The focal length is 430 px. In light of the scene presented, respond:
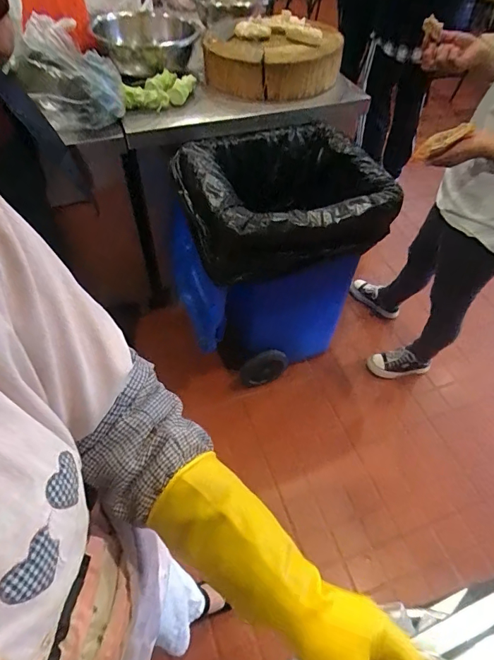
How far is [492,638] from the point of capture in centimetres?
46.4

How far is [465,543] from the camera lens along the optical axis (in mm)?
1210

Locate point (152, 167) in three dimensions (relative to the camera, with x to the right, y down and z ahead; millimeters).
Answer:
(-291, -499, 1307)

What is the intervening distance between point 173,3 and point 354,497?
2.266m

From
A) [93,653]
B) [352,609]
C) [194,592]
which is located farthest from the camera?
[194,592]

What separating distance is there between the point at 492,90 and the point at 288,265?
0.582 m

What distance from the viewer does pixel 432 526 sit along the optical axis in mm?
1245

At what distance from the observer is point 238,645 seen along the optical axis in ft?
3.548

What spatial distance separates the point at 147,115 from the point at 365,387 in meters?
1.179

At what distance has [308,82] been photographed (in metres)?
1.348

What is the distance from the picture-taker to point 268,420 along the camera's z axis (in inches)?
57.33

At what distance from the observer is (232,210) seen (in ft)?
3.307

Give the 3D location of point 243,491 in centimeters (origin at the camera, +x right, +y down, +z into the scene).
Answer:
(-0.3, 13.4, 35.4)

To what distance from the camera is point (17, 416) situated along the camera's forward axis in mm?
232

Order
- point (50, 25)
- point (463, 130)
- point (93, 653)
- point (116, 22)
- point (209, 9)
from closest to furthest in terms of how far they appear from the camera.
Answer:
1. point (93, 653)
2. point (463, 130)
3. point (50, 25)
4. point (116, 22)
5. point (209, 9)

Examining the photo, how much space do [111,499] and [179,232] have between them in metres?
1.127

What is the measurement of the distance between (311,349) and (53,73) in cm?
113.8

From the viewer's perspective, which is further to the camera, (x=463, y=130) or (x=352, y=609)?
(x=463, y=130)

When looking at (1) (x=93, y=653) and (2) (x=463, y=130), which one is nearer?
(1) (x=93, y=653)

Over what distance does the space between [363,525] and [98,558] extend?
3.295 feet

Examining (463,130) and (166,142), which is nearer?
(463,130)

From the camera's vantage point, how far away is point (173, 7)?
6.602ft

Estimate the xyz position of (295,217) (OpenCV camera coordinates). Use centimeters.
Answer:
(11.8, -27.4, 104.2)
